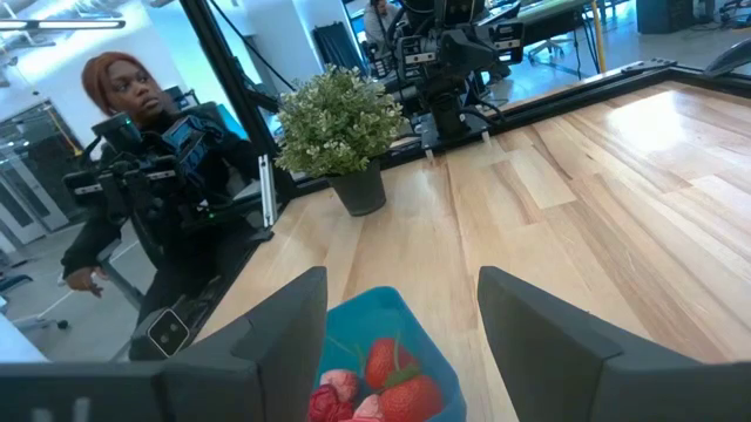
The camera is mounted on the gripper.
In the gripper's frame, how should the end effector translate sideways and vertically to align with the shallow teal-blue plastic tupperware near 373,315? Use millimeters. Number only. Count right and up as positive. -9, -122
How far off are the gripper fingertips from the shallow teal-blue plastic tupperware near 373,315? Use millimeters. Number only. 195
